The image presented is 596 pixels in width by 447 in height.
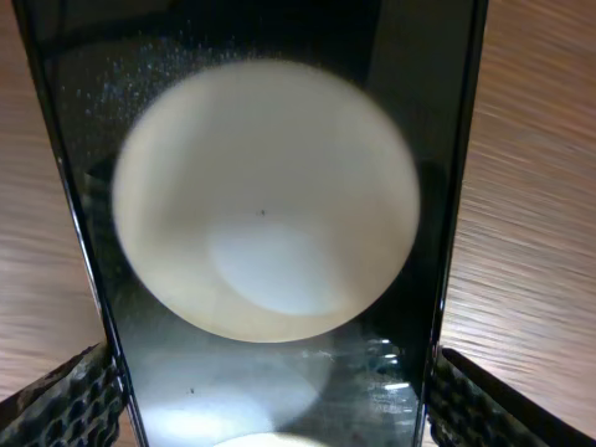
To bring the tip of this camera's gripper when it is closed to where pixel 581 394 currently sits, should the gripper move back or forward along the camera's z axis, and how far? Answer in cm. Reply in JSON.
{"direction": "forward", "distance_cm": 1.8}

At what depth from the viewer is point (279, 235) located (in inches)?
3.03

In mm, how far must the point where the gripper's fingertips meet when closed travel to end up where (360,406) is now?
22

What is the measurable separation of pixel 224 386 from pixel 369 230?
0.161 ft

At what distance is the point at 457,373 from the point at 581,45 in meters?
0.07

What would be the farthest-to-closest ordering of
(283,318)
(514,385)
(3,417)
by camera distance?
(514,385), (283,318), (3,417)

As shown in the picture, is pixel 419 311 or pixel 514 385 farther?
pixel 514 385

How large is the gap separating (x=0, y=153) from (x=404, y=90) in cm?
7.6

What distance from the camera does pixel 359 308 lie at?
85 mm

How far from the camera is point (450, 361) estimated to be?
0.288 feet

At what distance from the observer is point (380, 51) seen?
68 millimetres

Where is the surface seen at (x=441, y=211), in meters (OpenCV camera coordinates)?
(0.028, -0.002, 0.081)

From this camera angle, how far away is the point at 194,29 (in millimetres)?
64

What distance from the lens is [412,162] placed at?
0.07 m

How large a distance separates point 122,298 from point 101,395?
2.0cm

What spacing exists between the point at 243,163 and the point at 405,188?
30 millimetres

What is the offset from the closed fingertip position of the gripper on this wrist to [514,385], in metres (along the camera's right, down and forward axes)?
(0.063, 0.010, 0.015)

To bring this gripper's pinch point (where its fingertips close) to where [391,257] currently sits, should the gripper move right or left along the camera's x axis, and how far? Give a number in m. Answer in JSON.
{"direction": "right", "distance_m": 0.023}

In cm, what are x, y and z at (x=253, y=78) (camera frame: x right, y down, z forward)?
(-0.7, -2.4, 6.7)

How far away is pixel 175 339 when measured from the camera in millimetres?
85

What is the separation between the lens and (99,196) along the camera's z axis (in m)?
0.07

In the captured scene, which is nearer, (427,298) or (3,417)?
(3,417)

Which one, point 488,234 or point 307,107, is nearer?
point 307,107

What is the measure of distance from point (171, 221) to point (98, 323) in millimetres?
37

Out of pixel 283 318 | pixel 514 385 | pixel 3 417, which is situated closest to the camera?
pixel 3 417

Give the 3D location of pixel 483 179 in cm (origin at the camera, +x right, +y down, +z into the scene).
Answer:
(3.8, -0.9, 8.4)

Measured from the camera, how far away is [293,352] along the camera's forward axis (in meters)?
0.09
